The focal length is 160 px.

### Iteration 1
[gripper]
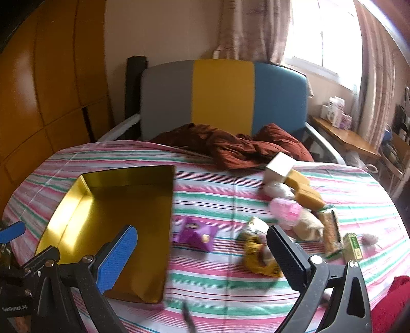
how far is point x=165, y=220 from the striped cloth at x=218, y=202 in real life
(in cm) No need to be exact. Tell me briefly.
Around 12 cm.
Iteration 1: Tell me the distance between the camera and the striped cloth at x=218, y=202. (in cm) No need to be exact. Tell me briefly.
Approximately 33 cm.

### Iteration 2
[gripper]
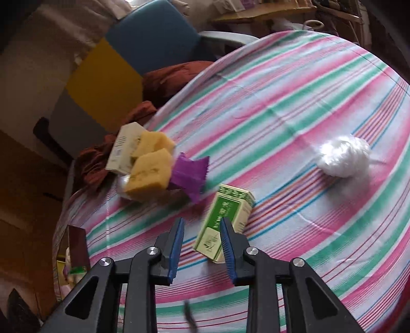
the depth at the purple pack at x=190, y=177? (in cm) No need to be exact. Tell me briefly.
Around 19 cm.

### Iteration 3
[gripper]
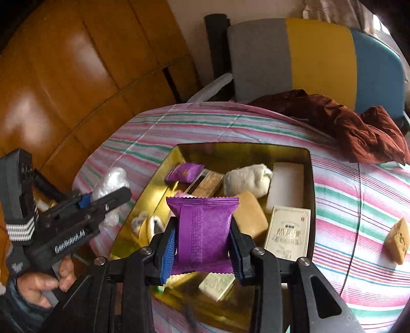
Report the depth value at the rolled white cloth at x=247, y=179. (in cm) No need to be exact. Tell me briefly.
Approximately 24 cm.
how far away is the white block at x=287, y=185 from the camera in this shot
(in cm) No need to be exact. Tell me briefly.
The white block at x=287, y=185 sits about 23 cm away.
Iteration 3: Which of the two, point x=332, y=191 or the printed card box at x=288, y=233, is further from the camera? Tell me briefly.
It would be point x=332, y=191.
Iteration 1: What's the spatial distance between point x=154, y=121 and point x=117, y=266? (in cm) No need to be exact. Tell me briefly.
107 cm
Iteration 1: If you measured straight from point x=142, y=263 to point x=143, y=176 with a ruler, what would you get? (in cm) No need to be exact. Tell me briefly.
Around 21 cm, point to point.
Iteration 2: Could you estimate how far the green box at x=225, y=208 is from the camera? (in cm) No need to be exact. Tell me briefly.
Its depth is about 14 cm.
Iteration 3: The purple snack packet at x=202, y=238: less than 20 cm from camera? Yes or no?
yes
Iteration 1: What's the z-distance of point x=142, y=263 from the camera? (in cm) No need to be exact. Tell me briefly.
Looks like 22 cm.
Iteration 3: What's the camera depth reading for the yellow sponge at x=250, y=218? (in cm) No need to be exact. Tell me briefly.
That's 18 cm.
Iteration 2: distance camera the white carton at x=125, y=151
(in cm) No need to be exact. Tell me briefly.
Estimated at 25 cm.
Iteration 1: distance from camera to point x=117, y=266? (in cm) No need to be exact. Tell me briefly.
Somewhere near 7 cm.
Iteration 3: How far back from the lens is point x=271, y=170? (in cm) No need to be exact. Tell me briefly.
The camera is 27 cm from point x=271, y=170.
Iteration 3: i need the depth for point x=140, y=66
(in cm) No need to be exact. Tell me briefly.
About 82 cm from the camera.
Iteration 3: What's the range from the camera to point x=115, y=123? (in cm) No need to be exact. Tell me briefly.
It's roughly 83 cm from the lens.
